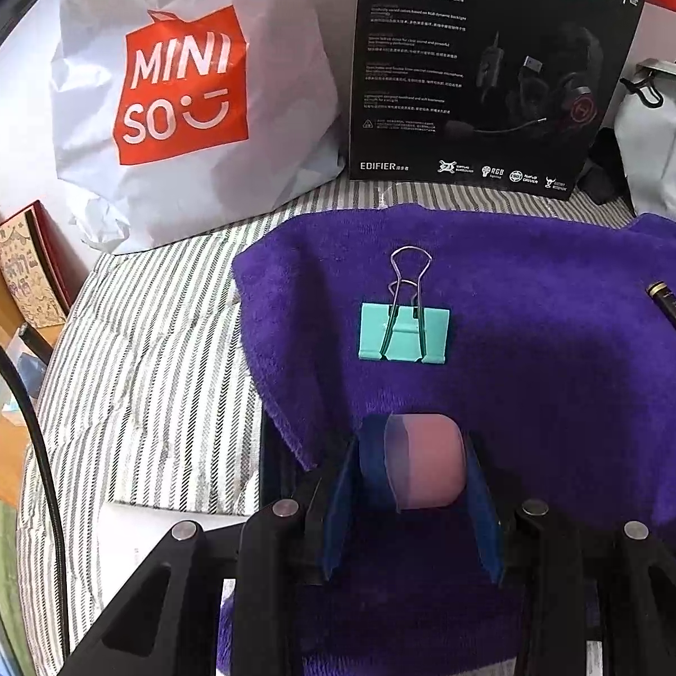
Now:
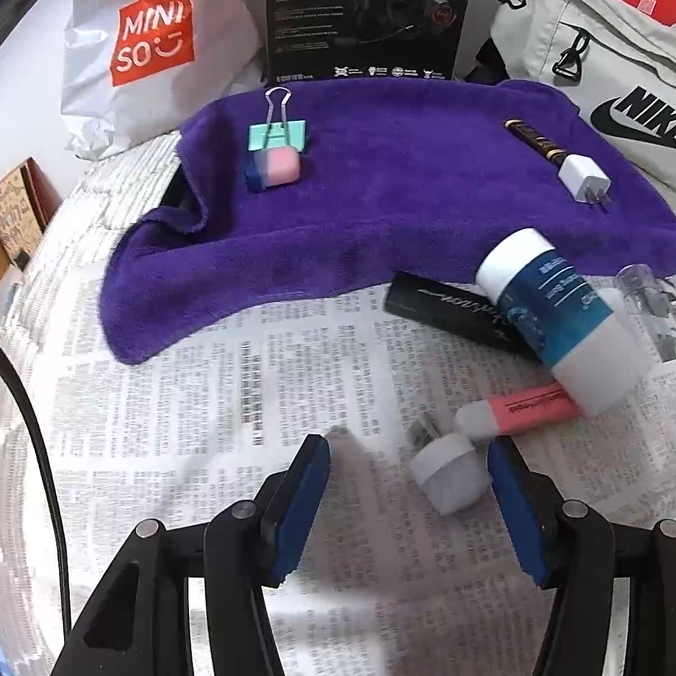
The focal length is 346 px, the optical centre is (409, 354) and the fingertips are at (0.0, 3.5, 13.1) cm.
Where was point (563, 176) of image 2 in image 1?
out of view
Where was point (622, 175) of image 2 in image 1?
out of view
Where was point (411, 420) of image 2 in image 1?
out of view
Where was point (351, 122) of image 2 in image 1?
[487, 283]
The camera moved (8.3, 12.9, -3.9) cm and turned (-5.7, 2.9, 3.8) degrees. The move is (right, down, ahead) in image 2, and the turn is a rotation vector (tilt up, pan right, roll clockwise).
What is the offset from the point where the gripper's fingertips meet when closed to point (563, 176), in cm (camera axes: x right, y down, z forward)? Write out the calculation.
Same point in image 1: out of view, so can't triangulate
Depth ≈ 22.1 cm
Right of the camera ≈ 11.8 cm
Down from the camera ≈ -13.7 cm
Offset = (right, down, depth) − fingertips = (11.8, -13.7, 22.1) − (0.0, 3.5, 13.1) = (11.8, -17.2, 9.0) cm
Between the fingers? no
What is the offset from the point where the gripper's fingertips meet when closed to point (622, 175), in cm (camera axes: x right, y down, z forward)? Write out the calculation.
Same point in image 1: out of view, so can't triangulate
Depth ≈ 21.6 cm
Right of the camera ≈ 17.5 cm
Down from the camera ≈ -14.7 cm
Offset = (right, down, depth) − fingertips = (17.5, -14.7, 21.6) − (0.0, 3.5, 13.1) = (17.5, -18.2, 8.5) cm
Between the fingers? no
